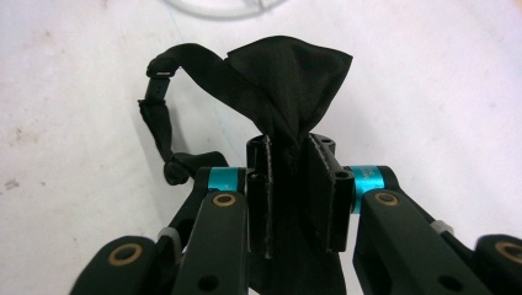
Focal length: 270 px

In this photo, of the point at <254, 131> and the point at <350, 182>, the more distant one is the point at <254, 131>.
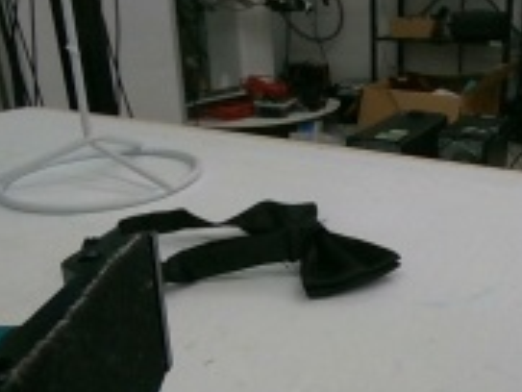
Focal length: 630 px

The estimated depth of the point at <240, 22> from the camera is 3099 mm.
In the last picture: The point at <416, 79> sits 2868 mm from the camera.
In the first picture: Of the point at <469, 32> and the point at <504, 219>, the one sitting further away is the point at <469, 32>.
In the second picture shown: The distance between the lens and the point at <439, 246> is 321 mm.
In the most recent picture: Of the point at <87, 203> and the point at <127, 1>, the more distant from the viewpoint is the point at <127, 1>.
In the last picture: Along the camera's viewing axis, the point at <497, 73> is 2597 mm out.
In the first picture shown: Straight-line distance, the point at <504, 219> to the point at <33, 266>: 271 mm.
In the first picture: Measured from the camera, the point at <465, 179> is 152 mm away.
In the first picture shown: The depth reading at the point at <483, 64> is 167 mm.
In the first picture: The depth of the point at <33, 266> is 159 mm.
